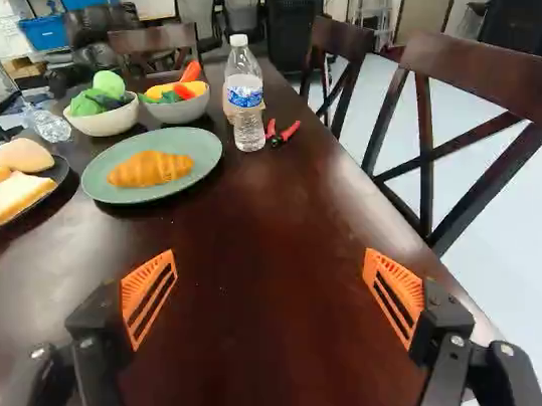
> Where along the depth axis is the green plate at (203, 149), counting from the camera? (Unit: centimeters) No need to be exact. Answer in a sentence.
The z-distance from the camera to the green plate at (203, 149) is 48 cm.
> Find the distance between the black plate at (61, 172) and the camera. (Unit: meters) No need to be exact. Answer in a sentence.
Measured from the camera, the black plate at (61, 172) is 0.45 m away.
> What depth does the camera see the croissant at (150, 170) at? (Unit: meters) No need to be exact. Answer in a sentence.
From the viewpoint of this photo, the croissant at (150, 170) is 0.40 m away.
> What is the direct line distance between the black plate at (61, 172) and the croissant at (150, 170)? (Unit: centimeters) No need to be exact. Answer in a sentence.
The vector from the black plate at (61, 172) to the croissant at (150, 170) has a length of 20 cm.
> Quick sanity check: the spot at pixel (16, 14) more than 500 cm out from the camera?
no
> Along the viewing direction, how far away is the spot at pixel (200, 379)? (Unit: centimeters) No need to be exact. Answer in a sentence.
The camera sees the spot at pixel (200, 379) at a depth of 20 cm.
